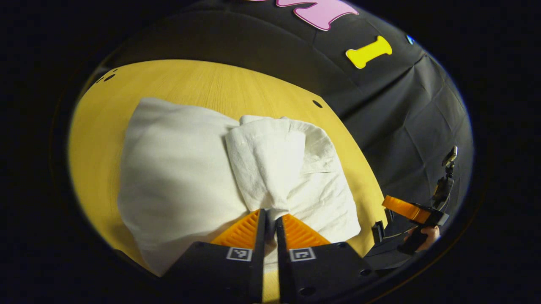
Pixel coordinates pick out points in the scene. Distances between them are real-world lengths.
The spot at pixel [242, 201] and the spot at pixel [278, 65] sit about 52.0 cm from each other.
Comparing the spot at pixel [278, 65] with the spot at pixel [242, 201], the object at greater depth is the spot at pixel [278, 65].
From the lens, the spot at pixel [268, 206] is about 12.2 cm away.
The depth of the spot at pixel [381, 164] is 64.3 cm.
